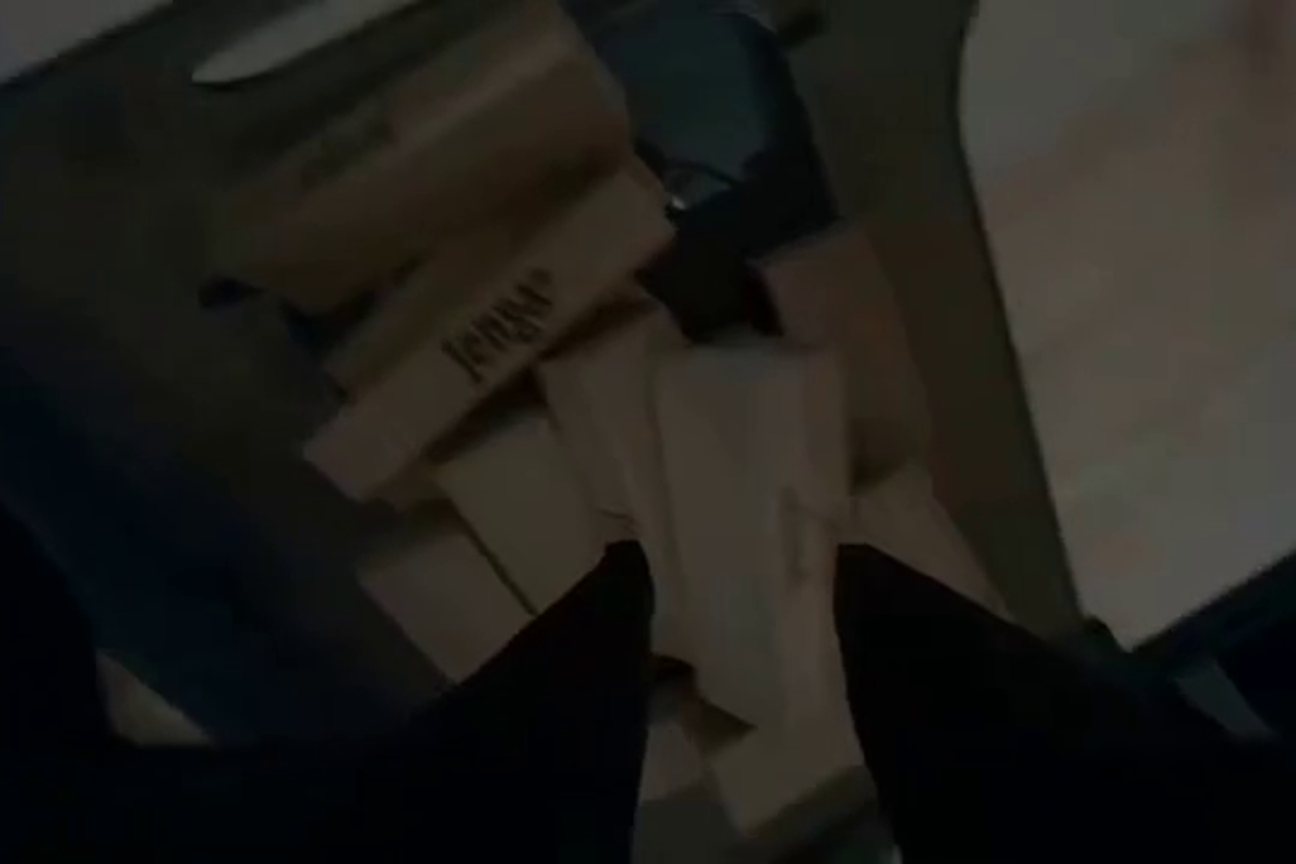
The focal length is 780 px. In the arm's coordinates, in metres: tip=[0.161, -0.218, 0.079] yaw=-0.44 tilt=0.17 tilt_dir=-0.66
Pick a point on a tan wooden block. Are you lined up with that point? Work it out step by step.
Tan wooden block: pixel (610, 229)
Where the gripper would land: (699, 467)
Gap right in the image ≈ -0.015 m
Gap up in the image ≈ 0.043 m
Image right, in the arm's axes = (cos(yaw), sin(yaw)) = (cos(-0.44), sin(-0.44)) = (0.905, -0.426)
Image up, in the arm's axes = (-sin(yaw), cos(yaw)) = (0.426, 0.905)
Move = gap right * image right + gap up * image up = -0.015 * (0.905, -0.426) + 0.043 * (0.426, 0.905) = (0.005, 0.045) m
New position = tip + move = (0.161, -0.218) + (0.005, 0.045) = (0.166, -0.173) m
Length of the move = sqrt(0.005^2 + 0.045^2) = 0.045 m
Lined up (within 0.02 m)? 0.045 >= 0.02, so no
